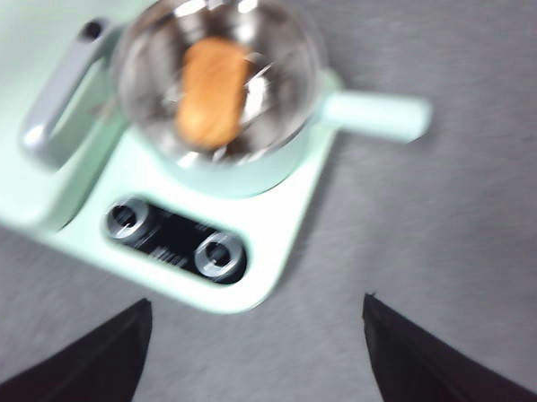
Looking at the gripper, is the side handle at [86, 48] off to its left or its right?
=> Aligning the TCP with the side handle at [86, 48] requires a shift to the left.
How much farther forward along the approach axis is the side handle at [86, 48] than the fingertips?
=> Ignoring sideways offset, the side handle at [86, 48] is ahead of the fingertips along the gripper's axis by 9.7 in.
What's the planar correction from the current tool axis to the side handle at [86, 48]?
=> To line the gripper up with the side handle at [86, 48] in its own frame, it should move 5.3 in left and 3.1 in up.
